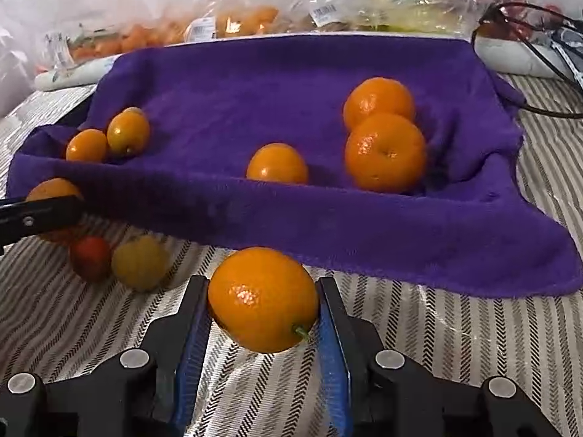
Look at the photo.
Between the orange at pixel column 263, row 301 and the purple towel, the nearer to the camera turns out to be the orange.
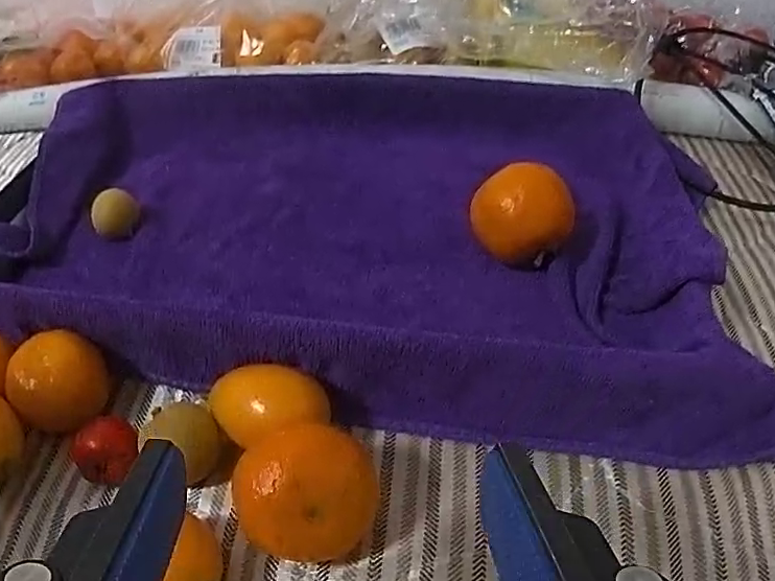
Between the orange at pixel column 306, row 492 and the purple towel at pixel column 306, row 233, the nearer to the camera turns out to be the orange.
